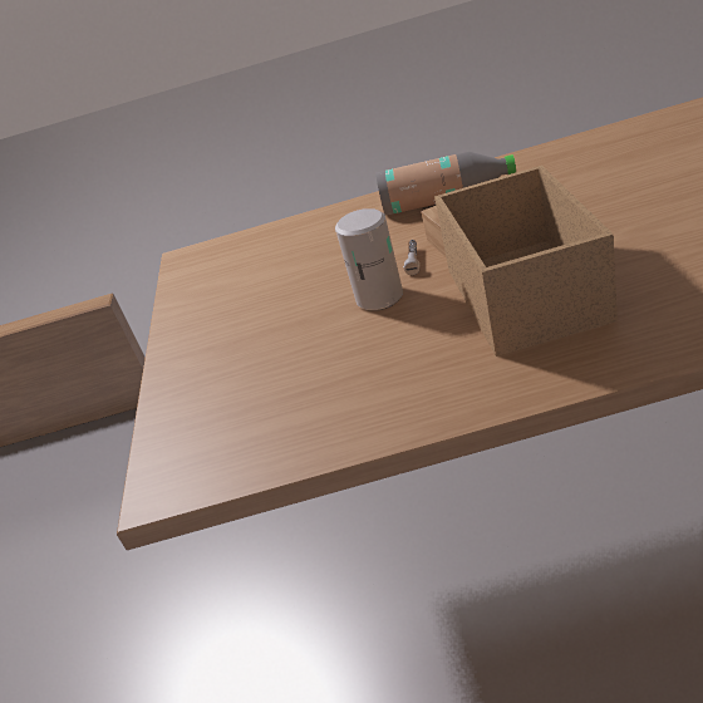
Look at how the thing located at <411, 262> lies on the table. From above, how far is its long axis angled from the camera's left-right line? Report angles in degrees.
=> 85
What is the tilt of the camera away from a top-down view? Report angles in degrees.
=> 56
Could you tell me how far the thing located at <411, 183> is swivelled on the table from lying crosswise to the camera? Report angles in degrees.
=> 0
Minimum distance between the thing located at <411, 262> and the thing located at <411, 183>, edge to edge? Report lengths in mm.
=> 109
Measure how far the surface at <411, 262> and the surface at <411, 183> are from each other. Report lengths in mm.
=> 193
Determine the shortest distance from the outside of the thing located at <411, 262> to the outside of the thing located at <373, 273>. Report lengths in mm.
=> 25
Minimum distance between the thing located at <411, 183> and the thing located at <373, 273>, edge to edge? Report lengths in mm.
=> 194
